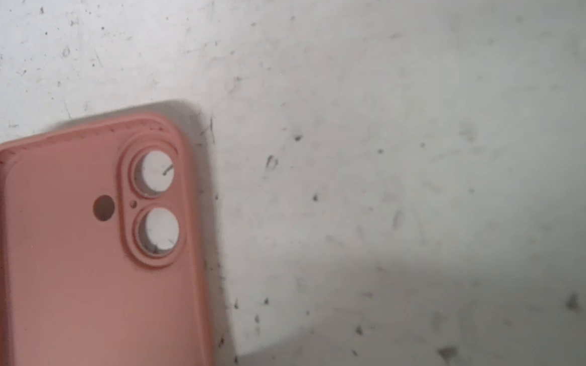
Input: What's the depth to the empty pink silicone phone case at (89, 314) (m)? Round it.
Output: about 0.10 meters
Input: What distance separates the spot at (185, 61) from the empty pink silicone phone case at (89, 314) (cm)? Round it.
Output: about 8 centimeters
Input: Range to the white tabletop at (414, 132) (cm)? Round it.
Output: about 9 centimeters
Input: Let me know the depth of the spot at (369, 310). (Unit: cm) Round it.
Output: about 9 centimeters
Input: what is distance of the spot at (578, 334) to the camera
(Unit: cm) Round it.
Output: about 8 centimeters
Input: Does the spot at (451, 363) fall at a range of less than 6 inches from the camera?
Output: yes
